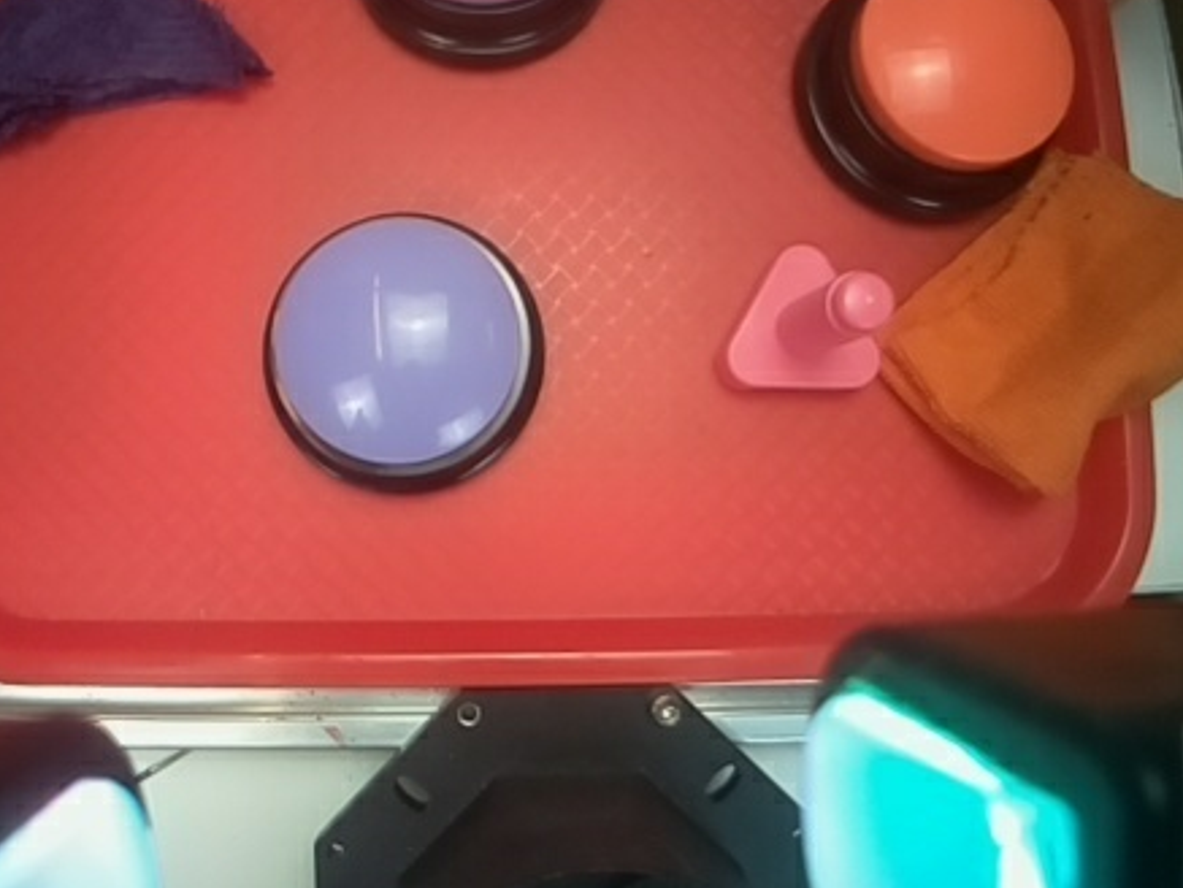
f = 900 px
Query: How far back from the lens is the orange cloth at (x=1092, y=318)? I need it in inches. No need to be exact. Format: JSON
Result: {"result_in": 11}
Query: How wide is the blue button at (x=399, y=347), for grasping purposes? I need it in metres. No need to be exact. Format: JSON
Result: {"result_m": 0.08}
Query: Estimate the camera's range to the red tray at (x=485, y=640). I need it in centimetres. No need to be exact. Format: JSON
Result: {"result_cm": 28}
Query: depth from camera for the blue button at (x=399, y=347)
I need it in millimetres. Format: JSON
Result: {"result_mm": 254}
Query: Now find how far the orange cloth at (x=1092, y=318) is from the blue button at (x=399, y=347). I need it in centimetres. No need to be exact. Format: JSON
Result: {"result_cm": 22}
